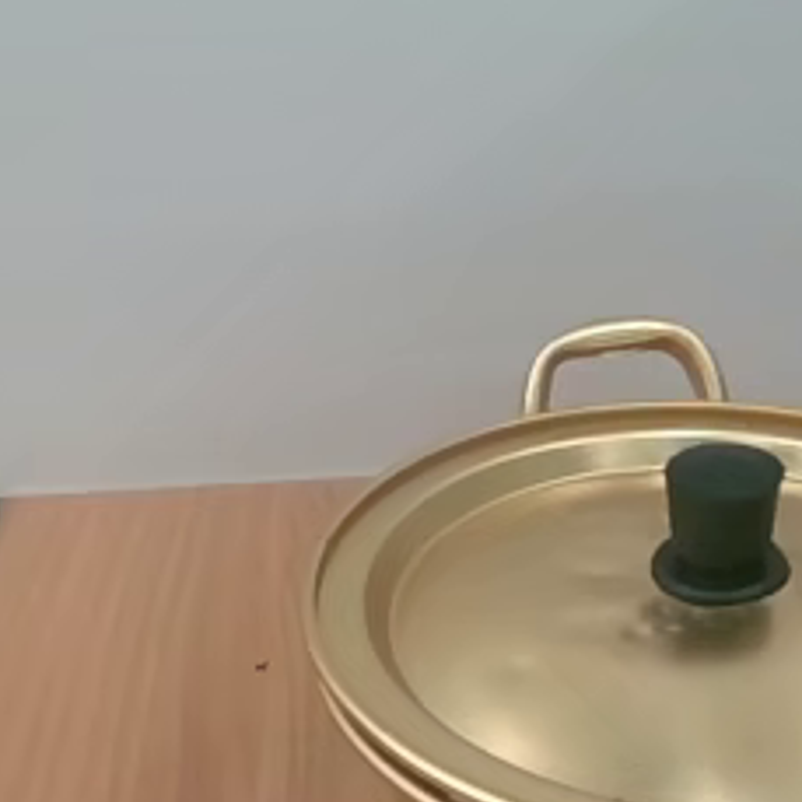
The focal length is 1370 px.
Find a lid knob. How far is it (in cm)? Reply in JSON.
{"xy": [719, 558], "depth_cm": 27.1}
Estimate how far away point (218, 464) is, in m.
0.498
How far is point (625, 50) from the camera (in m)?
0.417
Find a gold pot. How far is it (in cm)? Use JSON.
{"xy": [744, 702], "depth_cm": 24.9}
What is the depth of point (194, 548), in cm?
46.2
